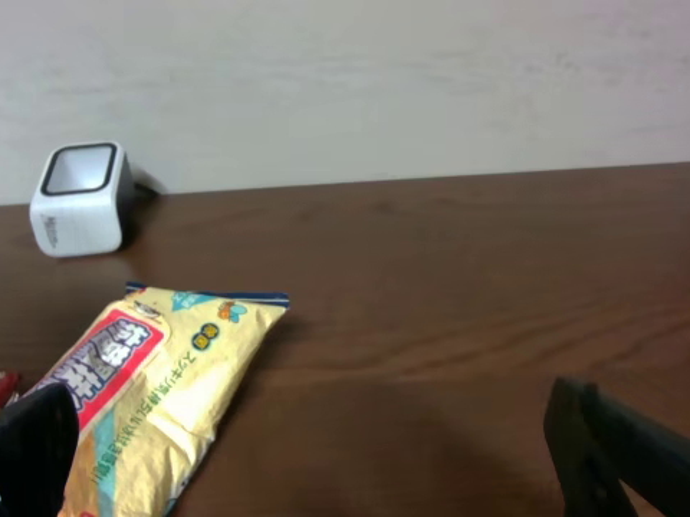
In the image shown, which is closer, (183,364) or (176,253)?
(183,364)

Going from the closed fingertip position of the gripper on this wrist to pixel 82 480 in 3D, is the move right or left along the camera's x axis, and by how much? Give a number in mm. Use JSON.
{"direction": "left", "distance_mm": 113}

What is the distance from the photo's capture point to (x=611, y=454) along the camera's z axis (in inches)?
3.16

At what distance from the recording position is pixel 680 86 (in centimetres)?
58.5

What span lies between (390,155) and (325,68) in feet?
0.440

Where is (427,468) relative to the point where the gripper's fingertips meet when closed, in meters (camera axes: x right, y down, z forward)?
(0.054, 0.082, 0.168)

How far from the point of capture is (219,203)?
1.861 ft

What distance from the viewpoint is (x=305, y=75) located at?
0.534m

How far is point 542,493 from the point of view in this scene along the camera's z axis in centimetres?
25.1

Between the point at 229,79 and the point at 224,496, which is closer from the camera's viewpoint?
the point at 224,496

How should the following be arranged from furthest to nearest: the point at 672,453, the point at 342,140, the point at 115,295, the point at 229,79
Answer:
the point at 342,140 > the point at 229,79 > the point at 115,295 > the point at 672,453

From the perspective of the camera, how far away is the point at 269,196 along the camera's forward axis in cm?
58.4

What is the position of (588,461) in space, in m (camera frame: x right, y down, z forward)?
(0.043, 0.036, 0.087)

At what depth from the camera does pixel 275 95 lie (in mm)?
543

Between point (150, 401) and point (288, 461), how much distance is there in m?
0.086

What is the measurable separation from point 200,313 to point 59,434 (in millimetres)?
204

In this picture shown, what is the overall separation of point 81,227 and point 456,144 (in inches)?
17.47

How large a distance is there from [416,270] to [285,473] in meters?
0.227

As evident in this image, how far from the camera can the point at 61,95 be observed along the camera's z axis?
1.698 ft

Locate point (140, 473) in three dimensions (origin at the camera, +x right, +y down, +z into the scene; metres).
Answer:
(-0.103, 0.108, 0.225)

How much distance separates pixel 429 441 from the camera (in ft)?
0.910

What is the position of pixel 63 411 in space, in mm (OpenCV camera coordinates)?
(-55, 30, 86)

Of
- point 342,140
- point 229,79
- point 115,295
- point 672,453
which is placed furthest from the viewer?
point 342,140

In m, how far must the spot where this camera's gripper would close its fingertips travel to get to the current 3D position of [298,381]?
0.231

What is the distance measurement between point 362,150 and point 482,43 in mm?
177

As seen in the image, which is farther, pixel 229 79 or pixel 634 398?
pixel 229 79

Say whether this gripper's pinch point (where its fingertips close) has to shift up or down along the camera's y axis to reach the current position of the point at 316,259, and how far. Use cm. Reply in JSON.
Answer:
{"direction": "up", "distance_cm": 3.4}
